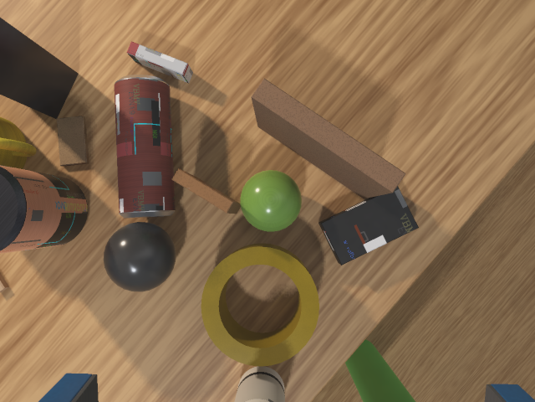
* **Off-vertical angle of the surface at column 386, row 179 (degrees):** 90
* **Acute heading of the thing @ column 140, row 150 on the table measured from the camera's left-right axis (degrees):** 87
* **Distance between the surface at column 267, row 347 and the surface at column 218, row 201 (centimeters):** 14.2
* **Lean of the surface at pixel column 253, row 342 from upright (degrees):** 0
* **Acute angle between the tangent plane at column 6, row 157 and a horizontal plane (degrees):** 89
